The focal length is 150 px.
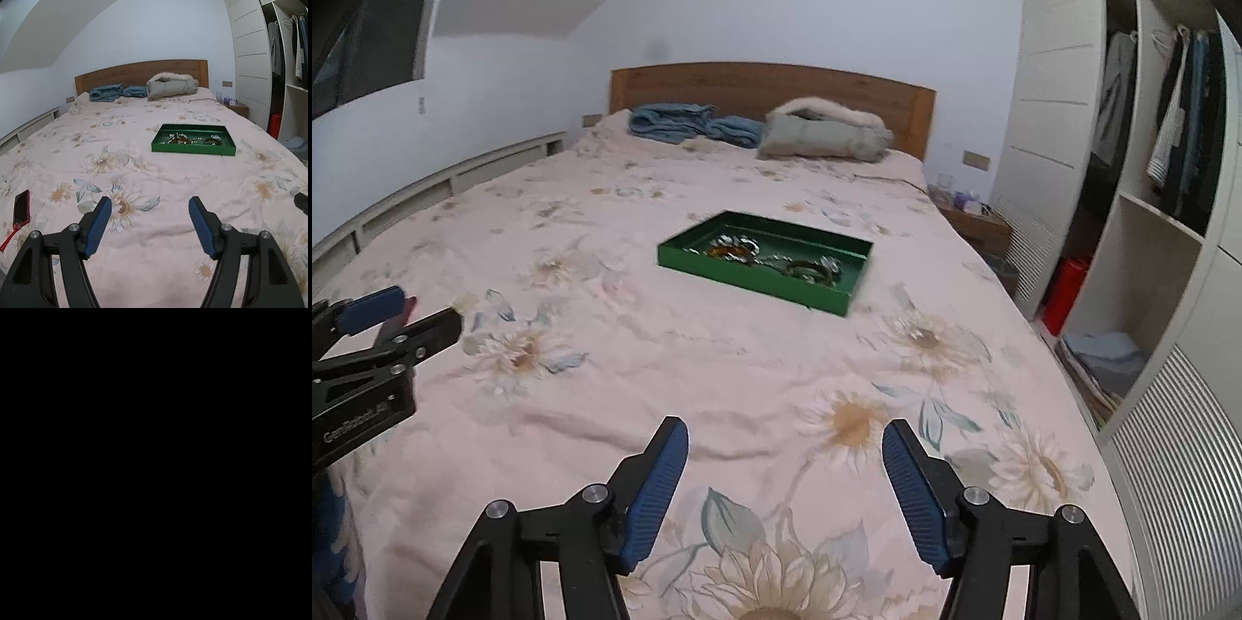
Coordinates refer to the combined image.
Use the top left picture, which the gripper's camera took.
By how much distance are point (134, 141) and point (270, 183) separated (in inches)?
20.61

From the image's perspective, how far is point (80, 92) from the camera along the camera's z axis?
1.829 meters

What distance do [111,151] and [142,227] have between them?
0.354 metres

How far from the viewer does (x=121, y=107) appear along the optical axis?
135.0cm

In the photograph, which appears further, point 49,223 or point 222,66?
point 222,66

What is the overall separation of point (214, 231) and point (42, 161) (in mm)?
738

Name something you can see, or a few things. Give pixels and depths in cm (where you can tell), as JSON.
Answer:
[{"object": "grey padded jacket", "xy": [171, 88], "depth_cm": 136.3}, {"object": "green tray", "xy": [192, 149], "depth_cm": 48.3}, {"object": "red phone", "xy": [21, 209]}, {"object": "nightstand", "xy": [237, 109], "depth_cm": 154.1}]

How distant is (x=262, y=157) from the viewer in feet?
1.356

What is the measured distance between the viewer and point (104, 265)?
0.618 ft

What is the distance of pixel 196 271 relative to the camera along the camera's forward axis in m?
0.172

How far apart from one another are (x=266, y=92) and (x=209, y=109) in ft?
2.848

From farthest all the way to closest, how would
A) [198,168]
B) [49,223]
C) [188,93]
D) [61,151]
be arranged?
1. [188,93]
2. [61,151]
3. [198,168]
4. [49,223]

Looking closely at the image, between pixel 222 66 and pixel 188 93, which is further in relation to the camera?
pixel 222 66

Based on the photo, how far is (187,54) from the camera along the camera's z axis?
1.585 meters

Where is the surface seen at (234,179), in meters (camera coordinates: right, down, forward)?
(0.219, 0.067, 0.351)

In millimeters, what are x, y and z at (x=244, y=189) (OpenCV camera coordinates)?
(233, 87, 313)

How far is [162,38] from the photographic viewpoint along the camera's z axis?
1491mm

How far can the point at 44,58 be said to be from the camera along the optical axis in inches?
51.98
